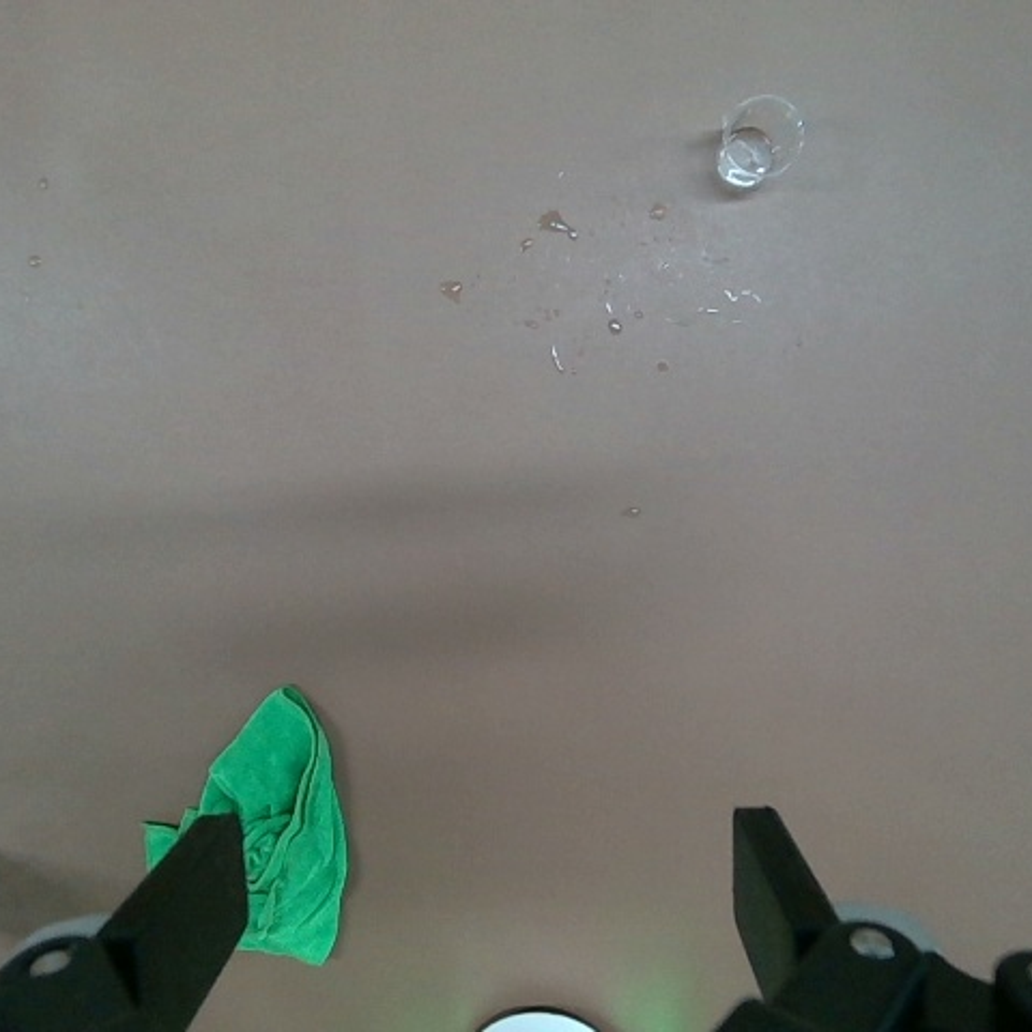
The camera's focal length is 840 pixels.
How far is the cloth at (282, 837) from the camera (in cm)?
71.1
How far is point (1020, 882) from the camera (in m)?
0.68
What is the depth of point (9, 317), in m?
0.63
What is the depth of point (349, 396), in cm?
63.0
